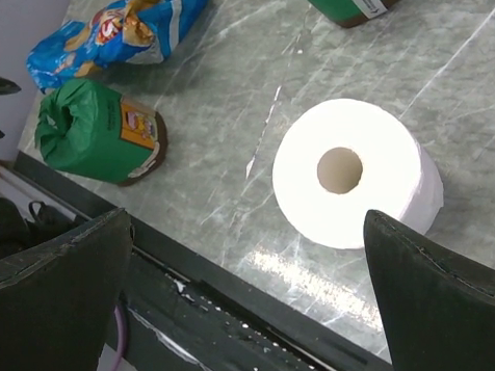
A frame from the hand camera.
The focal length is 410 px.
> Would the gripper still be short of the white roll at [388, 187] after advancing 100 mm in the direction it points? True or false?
False
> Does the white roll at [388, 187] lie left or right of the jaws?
right
